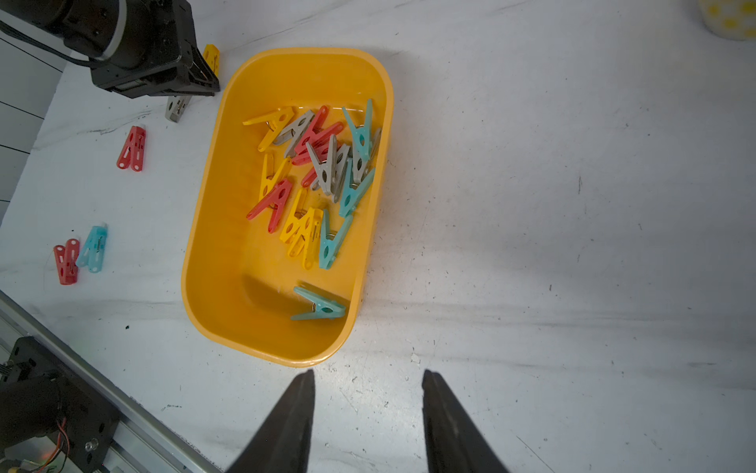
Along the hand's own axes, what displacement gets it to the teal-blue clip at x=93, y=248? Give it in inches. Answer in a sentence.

Measured from the fingertips in the tool frame, the teal-blue clip at x=93, y=248 lies 14.4 in to the left, 3.2 in down and 9.4 in forward.

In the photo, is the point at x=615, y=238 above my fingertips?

Yes.

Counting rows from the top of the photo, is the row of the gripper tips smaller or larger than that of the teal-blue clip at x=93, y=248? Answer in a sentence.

The row number is larger for the gripper tips.

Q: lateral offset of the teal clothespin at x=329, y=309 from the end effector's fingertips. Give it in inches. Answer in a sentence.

For the fingers to line up with the teal clothespin at x=329, y=309, the hand should shift 1.6 in to the left.

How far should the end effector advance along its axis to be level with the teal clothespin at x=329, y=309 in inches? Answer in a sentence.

Depth-wise, along the approach, the teal clothespin at x=329, y=309 lies in front of the fingers by 5.4 in.

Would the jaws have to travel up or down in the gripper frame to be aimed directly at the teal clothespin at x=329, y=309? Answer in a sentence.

For pointing at the teal clothespin at x=329, y=309, the required vertical shift in the gripper frame is down.

